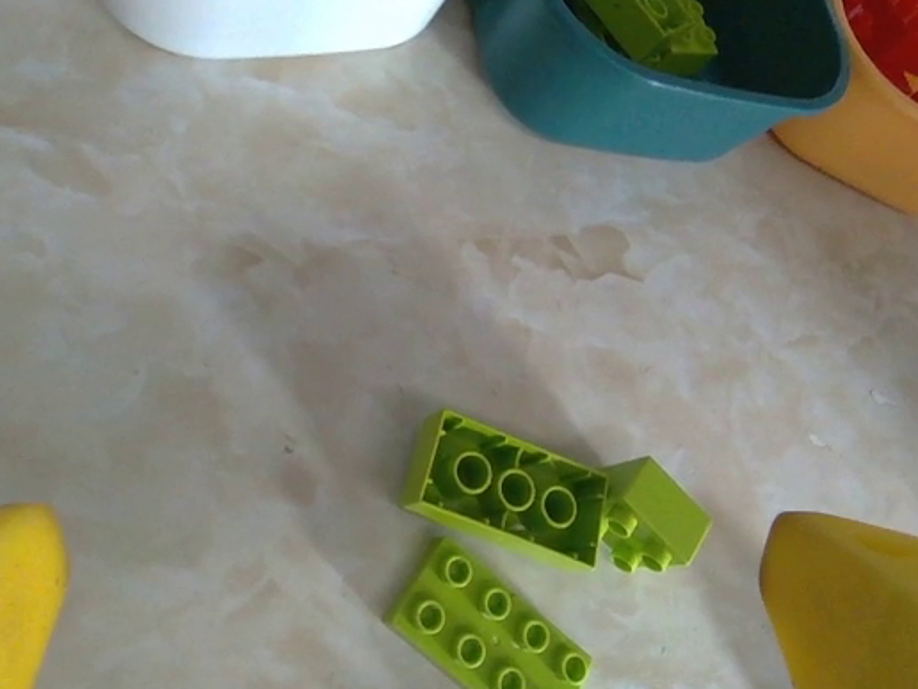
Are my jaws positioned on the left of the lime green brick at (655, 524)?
yes

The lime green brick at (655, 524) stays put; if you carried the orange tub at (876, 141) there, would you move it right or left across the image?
left

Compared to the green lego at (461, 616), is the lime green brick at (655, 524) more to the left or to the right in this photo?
right

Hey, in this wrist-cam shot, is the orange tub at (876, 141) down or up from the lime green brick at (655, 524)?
up

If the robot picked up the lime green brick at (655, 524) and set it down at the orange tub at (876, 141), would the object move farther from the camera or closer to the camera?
farther

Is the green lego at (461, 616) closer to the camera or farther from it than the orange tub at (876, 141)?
closer

